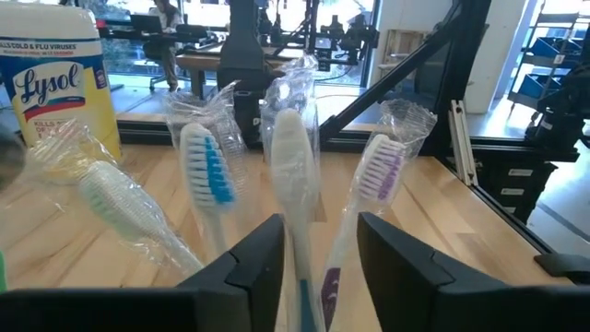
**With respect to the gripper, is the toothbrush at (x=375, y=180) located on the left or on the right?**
right

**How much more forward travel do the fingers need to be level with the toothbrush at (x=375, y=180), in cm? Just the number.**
2.8

